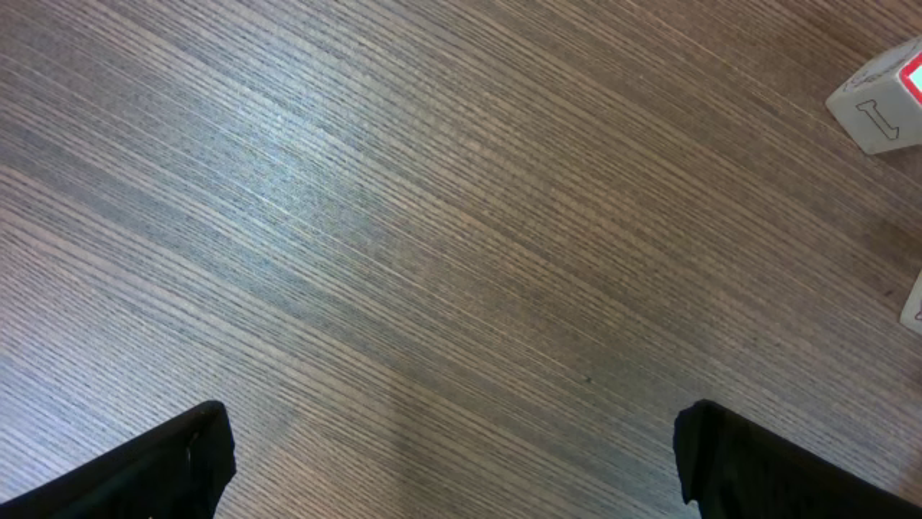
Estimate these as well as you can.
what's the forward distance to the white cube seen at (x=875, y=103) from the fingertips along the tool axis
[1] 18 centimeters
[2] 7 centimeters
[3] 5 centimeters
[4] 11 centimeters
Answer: [4] 11 centimeters
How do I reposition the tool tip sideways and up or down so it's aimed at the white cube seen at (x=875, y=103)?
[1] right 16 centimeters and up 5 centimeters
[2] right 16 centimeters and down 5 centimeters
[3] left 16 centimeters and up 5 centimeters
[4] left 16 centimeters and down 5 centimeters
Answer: [1] right 16 centimeters and up 5 centimeters
